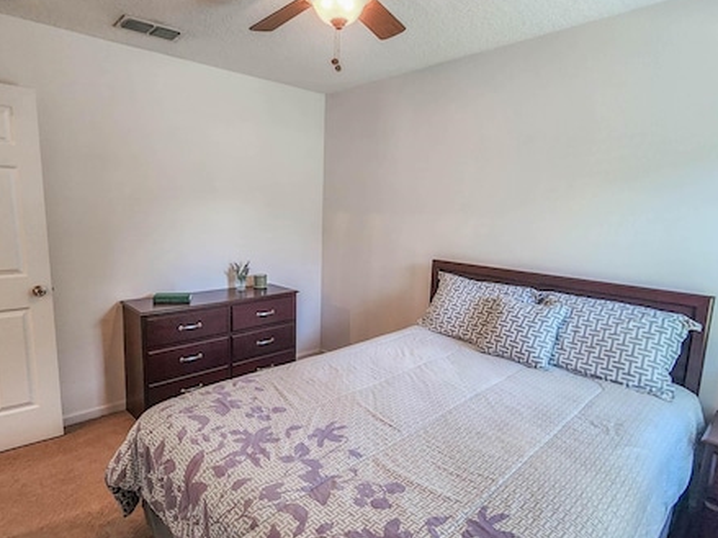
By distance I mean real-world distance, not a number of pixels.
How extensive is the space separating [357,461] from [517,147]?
7.23 ft

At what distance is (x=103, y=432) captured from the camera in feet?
8.75

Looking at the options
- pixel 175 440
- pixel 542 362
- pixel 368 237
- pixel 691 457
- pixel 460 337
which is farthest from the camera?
pixel 368 237

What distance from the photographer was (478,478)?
1.31 meters

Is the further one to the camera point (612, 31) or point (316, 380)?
point (612, 31)

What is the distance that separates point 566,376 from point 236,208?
263 cm

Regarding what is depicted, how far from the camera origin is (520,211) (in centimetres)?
278

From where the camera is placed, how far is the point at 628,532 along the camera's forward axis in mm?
1209

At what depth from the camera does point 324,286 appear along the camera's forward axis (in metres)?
4.12

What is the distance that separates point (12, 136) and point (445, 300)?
270 cm

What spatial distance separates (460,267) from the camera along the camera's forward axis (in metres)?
3.00

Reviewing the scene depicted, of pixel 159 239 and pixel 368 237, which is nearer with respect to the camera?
pixel 159 239

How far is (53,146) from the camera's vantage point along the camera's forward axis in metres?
2.53

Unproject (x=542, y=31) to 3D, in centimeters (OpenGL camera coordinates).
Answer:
(104, 136, -254)

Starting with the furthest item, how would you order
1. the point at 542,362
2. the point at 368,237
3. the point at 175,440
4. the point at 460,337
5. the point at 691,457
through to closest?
the point at 368,237
the point at 460,337
the point at 542,362
the point at 691,457
the point at 175,440

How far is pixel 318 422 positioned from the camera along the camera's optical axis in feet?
5.24

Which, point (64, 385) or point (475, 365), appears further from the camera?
point (64, 385)

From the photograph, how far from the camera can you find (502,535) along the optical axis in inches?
42.5

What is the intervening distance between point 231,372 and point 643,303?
263 centimetres

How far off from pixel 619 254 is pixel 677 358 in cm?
59

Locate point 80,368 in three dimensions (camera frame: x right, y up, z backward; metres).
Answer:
(-1.88, -0.68, -2.77)

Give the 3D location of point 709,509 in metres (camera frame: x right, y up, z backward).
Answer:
(1.44, -1.00, -1.83)

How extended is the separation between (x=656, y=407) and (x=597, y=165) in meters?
1.31
